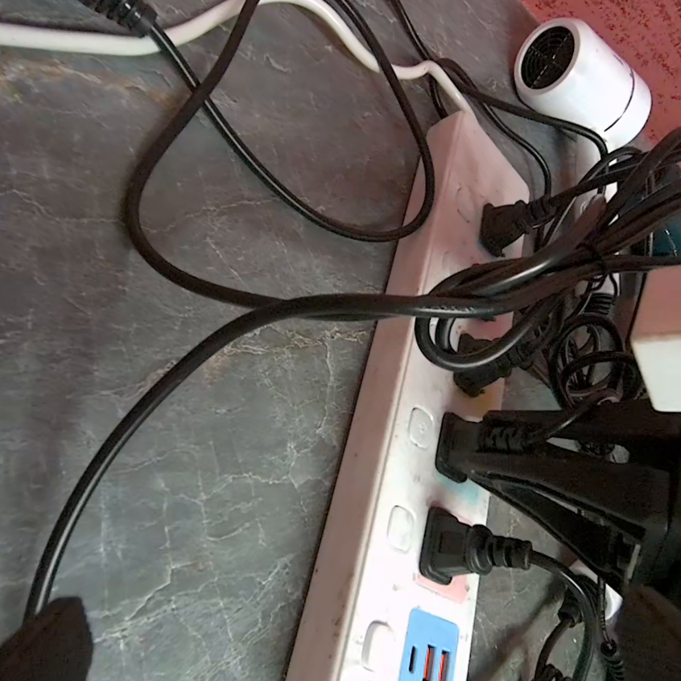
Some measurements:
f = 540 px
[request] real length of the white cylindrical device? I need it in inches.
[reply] 4.9 in
